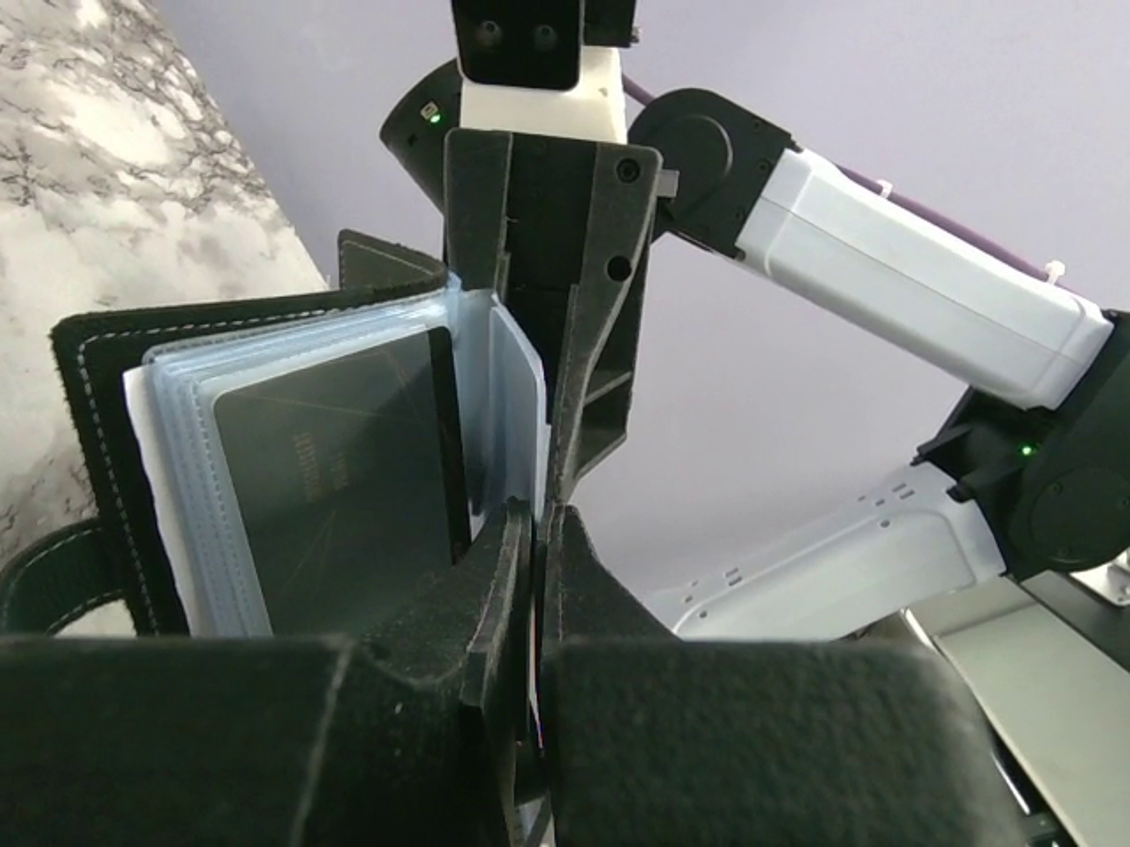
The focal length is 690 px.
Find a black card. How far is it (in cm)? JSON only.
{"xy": [343, 449], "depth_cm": 14.8}
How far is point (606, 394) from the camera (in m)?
0.252
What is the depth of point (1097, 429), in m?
0.320
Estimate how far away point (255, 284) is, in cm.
44.9
